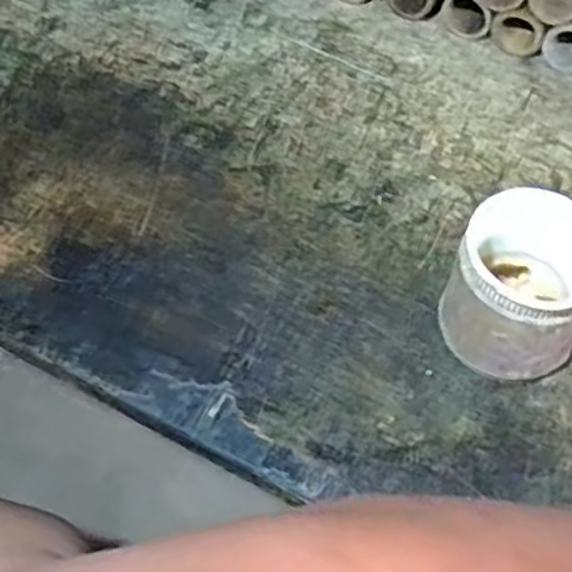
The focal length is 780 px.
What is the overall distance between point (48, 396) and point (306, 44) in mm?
691

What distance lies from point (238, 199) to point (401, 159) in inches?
6.27

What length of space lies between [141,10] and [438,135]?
0.38m

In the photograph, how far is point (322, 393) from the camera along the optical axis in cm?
60.7

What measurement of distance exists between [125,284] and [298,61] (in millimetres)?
309

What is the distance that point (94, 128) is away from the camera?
777mm

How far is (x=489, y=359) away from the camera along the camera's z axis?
22.64 inches

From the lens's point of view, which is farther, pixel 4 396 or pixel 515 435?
pixel 4 396

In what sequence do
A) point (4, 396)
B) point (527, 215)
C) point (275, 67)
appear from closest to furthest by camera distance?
point (527, 215)
point (275, 67)
point (4, 396)

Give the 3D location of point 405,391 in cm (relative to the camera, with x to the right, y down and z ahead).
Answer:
(9.2, 8.1, 60.5)

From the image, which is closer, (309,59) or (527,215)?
(527,215)

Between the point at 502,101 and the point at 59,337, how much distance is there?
480 millimetres

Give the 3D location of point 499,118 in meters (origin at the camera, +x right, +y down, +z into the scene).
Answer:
(0.210, -0.165, 0.753)

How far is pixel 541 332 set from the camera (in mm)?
537

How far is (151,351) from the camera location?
25.24 inches

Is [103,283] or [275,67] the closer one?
[103,283]

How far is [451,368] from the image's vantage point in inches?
24.08

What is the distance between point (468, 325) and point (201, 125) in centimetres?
34.5

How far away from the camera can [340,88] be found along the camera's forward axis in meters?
0.78

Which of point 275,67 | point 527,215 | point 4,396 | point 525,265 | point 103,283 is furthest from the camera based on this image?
point 4,396

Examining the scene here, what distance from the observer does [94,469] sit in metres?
1.14

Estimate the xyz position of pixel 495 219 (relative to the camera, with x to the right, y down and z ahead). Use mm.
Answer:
(148, -47, 545)

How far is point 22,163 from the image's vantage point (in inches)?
29.94
